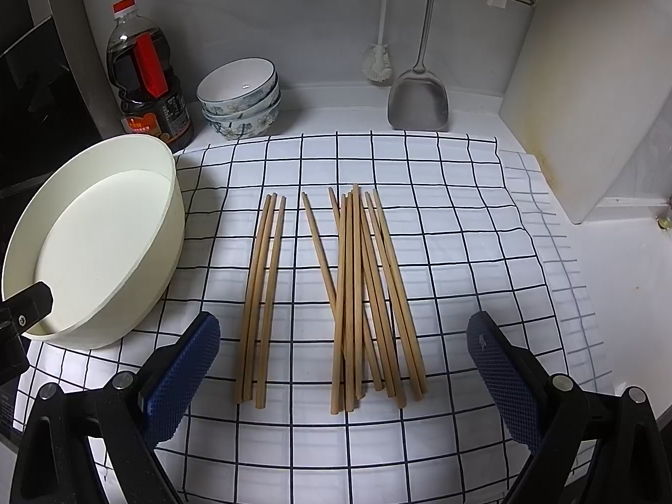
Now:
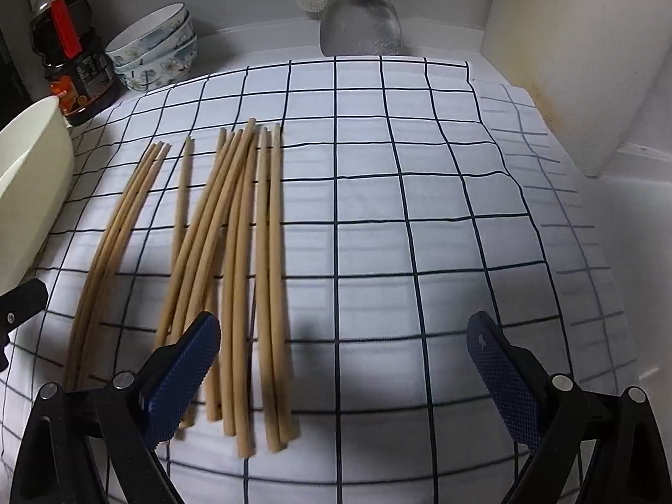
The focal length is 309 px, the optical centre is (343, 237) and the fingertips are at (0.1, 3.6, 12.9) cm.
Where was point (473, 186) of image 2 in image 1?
[504, 238]
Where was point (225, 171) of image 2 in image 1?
[350, 226]
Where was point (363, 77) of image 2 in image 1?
[426, 150]
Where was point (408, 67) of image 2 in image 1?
[456, 143]
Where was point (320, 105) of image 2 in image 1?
[399, 173]
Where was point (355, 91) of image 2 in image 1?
[421, 162]
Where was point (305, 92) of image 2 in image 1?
[386, 161]
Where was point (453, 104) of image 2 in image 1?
[487, 174]
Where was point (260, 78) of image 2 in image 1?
[349, 145]
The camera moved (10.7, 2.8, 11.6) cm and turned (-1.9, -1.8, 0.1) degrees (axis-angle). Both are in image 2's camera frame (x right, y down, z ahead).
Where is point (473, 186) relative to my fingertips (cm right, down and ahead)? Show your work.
Match in image 1: (504, 238)
Lens distortion: too large to triangulate
Estimated depth ≈ 21.3 cm
Right of the camera ≈ 9.7 cm
Down from the camera ≈ -3.8 cm
Offset = (right, down, depth) - fingertips = (9.7, -3.8, 21.3) - (0.1, 3.6, 12.9) = (9.6, -7.4, 8.4) cm
Between the fingers? no
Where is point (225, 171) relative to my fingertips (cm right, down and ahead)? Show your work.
Match in image 1: (350, 226)
Lens distortion: small
With the camera's turn undone = (350, 226) rotated by (1.9, 1.8, -0.1) degrees = (360, 216)
Parallax in x = 360 - 225 = 135 px
Pixels from centre = 360 - 343 = 17 px
Depth = (focal length * move right - pixels from centre * move ahead) / parallax = (309 * 10.7 - 17 * 11.6) / 135 = (3306.3 - 197.2) / 135 = 3109.1 / 135 = 23.0 cm
Right of the camera ≈ -9.5 cm
Down from the camera ≈ -5.3 cm
Offset = (right, down, depth) - fingertips = (-9.5, -5.3, 23.0) - (0.1, 3.6, 12.9) = (-9.6, -8.9, 10.1) cm
Between the fingers? no
